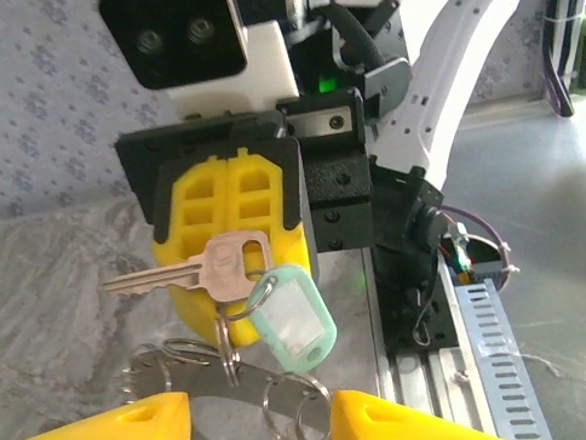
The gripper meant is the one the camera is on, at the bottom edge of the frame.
Question for the scene: gripper goes 3.8 centimeters ahead in its facing direction — is the silver key at (191,274) still beyond it? Reply YES or NO.

YES

